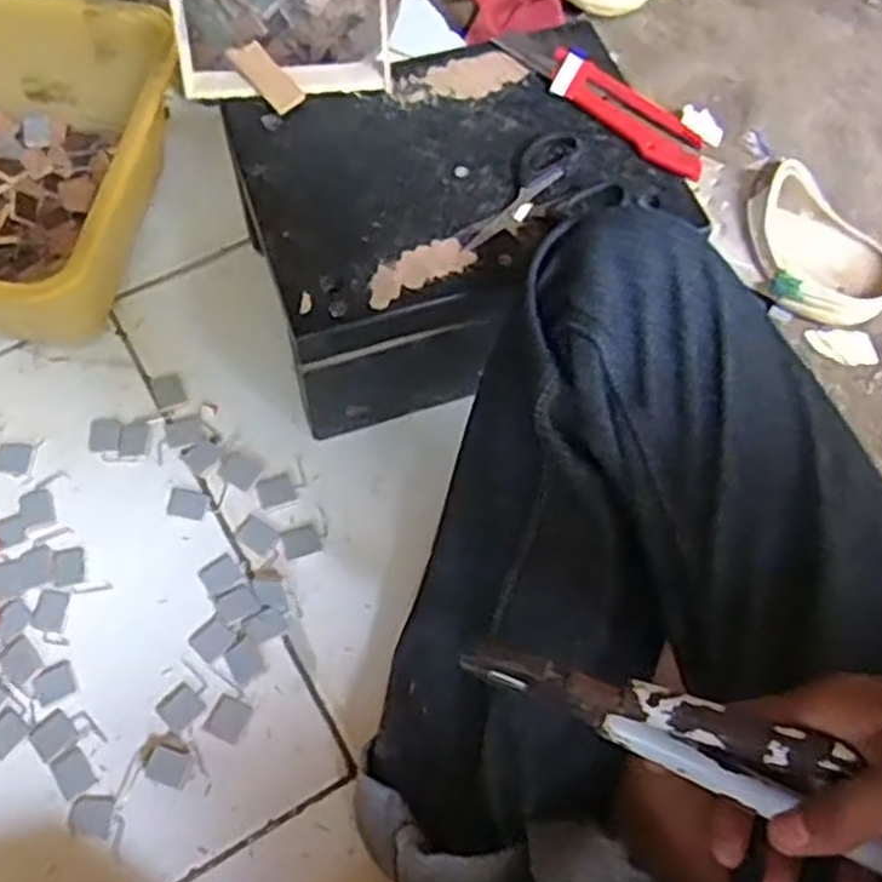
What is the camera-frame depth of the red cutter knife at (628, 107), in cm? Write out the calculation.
Edges: (555, 70), (703, 165)
True span across the line of sight ≈ 11.9 cm
Apparent span = sqrt((703 - 555)^2 + (165 - 70)^2) = 176 px
Focal length ≈ 890 px
Distance from the camera = focal length * true span / apparent span = 890 * 11.9 / 176 = 60.2 cm
